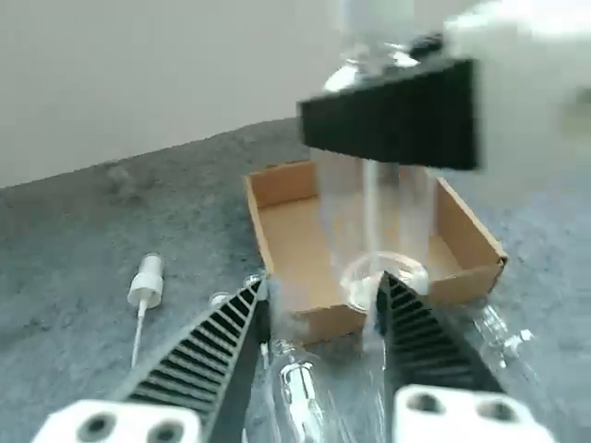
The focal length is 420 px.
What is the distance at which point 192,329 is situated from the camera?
0.104m

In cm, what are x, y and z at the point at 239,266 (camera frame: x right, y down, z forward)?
(-4.2, 3.5, 32.5)

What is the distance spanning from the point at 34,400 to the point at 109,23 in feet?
1.044

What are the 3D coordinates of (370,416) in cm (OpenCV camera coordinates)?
(4.4, 11.1, 23.7)

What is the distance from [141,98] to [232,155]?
4.35 inches

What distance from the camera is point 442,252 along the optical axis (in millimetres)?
318

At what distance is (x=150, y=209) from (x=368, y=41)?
1.003 feet

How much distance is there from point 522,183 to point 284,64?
42.0 cm

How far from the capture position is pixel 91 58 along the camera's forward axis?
397 mm

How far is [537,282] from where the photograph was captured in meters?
0.292

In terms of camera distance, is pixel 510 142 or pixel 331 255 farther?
pixel 331 255

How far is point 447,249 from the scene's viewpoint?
12.56 inches

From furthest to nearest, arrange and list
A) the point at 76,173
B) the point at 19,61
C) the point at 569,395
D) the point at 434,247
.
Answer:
the point at 76,173, the point at 19,61, the point at 434,247, the point at 569,395

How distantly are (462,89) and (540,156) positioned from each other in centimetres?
1.9

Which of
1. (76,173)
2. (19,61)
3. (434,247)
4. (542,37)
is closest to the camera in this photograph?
(542,37)

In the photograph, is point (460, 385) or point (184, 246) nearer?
point (460, 385)

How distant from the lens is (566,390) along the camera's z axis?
0.780ft

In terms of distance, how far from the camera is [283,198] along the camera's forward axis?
37.4cm

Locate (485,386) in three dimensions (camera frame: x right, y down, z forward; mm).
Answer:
(37, 32, 81)

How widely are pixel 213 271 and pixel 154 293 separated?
45 millimetres

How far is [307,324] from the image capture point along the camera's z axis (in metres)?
0.261

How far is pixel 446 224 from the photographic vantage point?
335 millimetres

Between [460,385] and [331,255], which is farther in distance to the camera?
[331,255]
